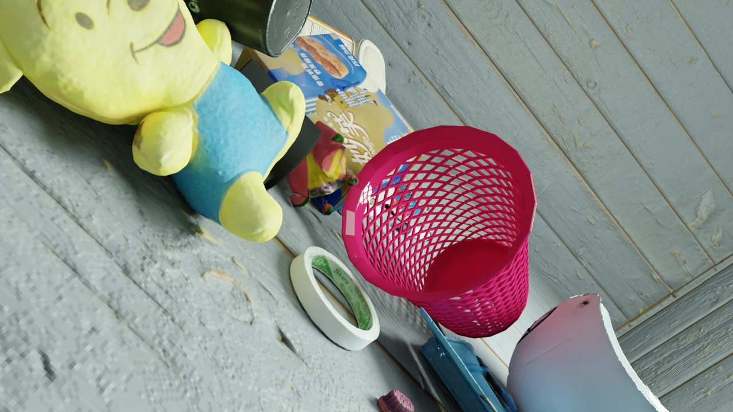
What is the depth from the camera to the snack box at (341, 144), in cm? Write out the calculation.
Edges: (258, 51), (324, 214)
Actual size across the view ≈ 21.2 cm
Size in the image = √((324 - 258)² + (214 - 51)²) = 176 px
Focal length ≈ 530 px
Distance = focal length · actual size / size in the image = 530 · 21.2 / 176 = 63.8 cm
